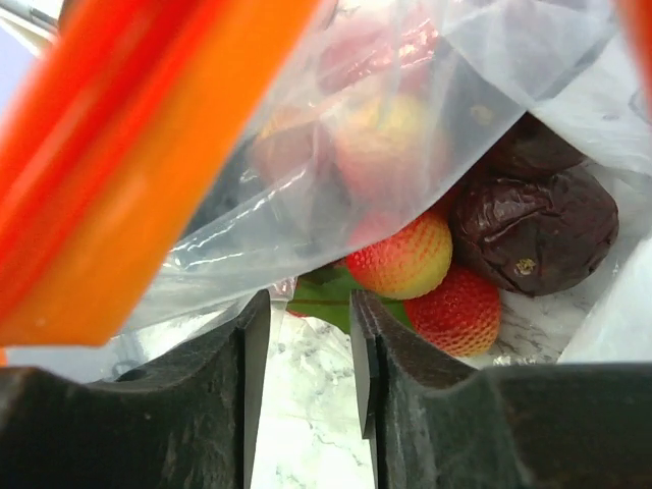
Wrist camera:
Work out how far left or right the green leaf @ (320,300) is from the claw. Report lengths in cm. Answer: 0.4 right
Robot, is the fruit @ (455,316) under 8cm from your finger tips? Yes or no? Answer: yes
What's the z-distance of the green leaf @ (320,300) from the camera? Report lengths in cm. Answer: 15.9
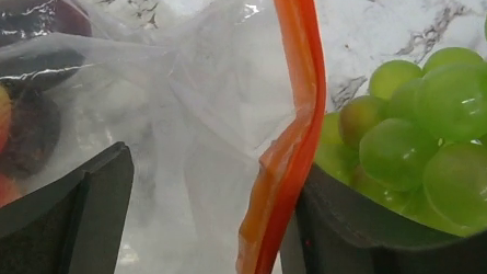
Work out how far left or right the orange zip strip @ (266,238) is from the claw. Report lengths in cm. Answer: 1.9 right
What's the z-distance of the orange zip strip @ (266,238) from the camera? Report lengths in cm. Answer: 11.3
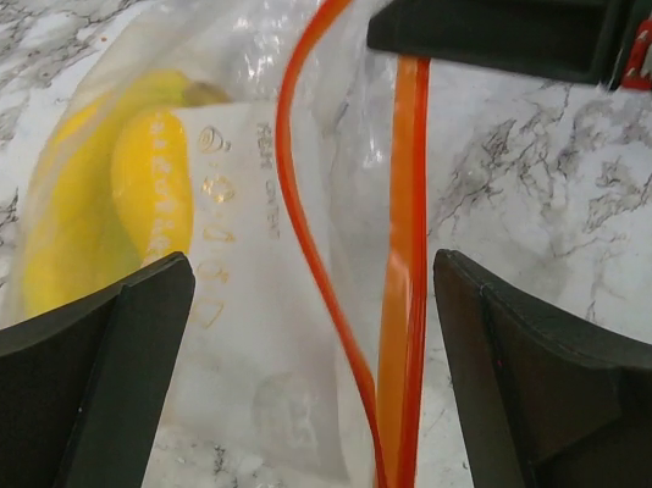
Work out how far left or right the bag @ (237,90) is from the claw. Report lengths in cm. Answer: 6.4 left
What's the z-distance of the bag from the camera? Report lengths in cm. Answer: 35.9
